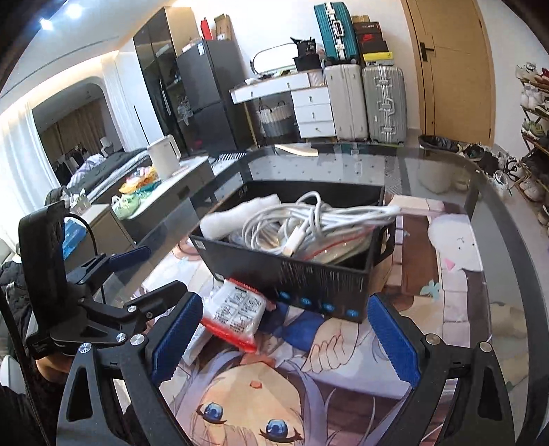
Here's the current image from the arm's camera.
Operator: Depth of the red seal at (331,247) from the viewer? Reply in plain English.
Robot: The z-distance from the camera to the red seal at (331,247) is 0.157 meters.
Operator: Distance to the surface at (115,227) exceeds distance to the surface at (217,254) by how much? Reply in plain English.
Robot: The depth gap between the surface at (217,254) and the farther surface at (115,227) is 0.439 meters.
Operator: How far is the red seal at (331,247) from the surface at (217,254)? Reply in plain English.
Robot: Between the red seal at (331,247) and the surface at (217,254), the distance is 0.109 meters.
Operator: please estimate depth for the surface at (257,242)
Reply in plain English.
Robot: The depth at the surface at (257,242) is 0.190 meters.
